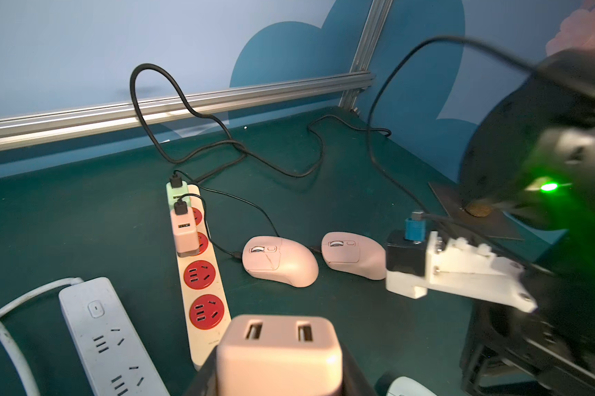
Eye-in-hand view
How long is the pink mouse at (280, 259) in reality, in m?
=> 0.102 m
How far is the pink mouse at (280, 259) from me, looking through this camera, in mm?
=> 294 mm
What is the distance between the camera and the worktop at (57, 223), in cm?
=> 31.3 cm
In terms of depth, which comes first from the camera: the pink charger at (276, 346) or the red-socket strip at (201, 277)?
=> The pink charger
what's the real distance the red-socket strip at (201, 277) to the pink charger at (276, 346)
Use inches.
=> 8.4 in
